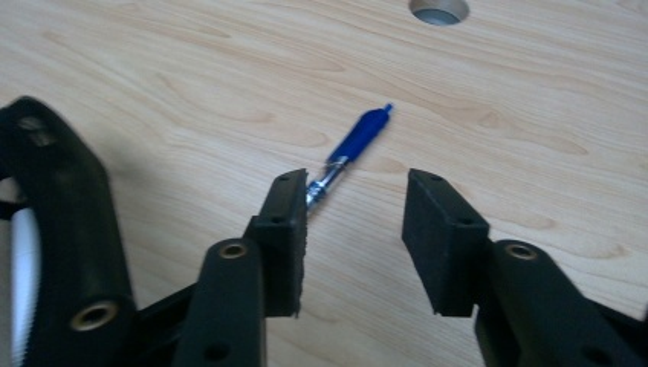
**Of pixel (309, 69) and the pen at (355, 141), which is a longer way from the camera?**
Pixel (309, 69).

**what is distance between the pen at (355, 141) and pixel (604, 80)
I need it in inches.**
7.4 in.

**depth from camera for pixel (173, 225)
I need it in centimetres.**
18.2 cm.

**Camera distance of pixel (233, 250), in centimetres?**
6.6 cm.

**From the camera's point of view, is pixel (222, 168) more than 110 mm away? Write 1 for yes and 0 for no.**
1

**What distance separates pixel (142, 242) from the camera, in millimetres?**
177 mm.

